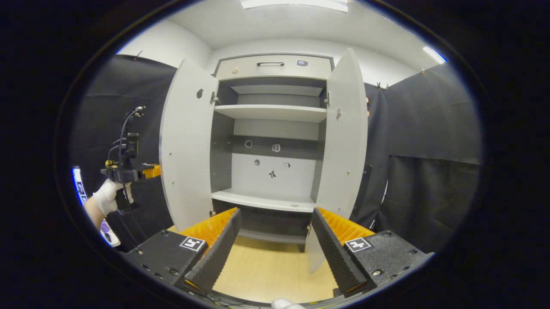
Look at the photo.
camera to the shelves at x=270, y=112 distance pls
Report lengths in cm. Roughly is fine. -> 55
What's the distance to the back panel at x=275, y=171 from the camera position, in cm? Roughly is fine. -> 79
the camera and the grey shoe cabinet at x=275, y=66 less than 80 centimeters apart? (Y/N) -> Y.
